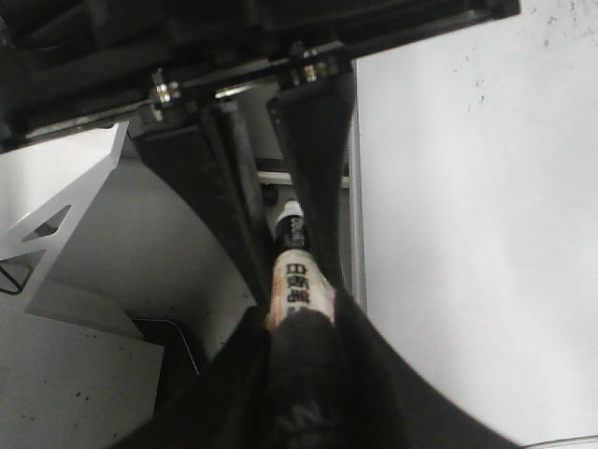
[request] Which one is deeper in the image, the point at 509,292 or the point at 281,383?
[reply] point at 509,292
[request] Looking at this photo, is the point at 220,274 or the point at 314,310 farther from where the picture was taken?
[reply] point at 220,274
[request] I need to know: is the point at 45,33 nearer the camera than the point at 436,121 is?
[reply] Yes.
[request] Give the depth of the point at 66,359 relative to the camera. Report lengths in centimetres. A rough figure will do.
[reply] 59
[request] Report the point-to-point distance between the point at 314,310 and the point at 281,383. Report lengths in centimetres. A rough figure will do.
[reply] 3
[request] how far apart the point at 45,33 and the point at 66,359
Report lengths in centimetres. A rough figure will do.
[reply] 58
